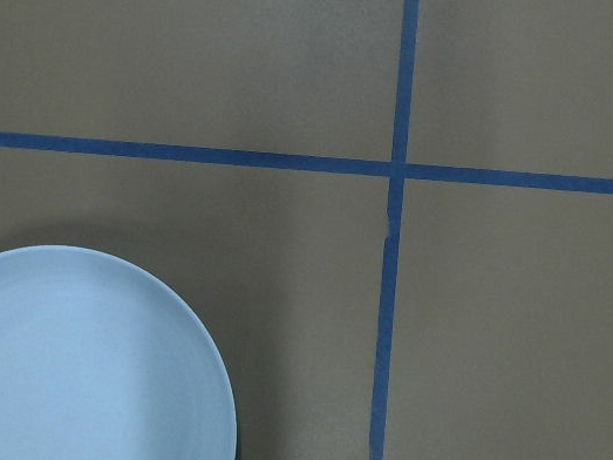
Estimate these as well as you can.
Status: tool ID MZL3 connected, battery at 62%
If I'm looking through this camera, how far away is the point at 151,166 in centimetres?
37.0
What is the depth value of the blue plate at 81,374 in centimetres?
36.8
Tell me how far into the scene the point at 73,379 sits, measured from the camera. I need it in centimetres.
36.9
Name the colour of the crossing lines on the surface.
dark blue
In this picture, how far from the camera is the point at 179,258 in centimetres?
37.0
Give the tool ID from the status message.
MZL3
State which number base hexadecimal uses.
base 16
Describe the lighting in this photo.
dim, with soft shadows
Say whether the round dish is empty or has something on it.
empty, as far as visible
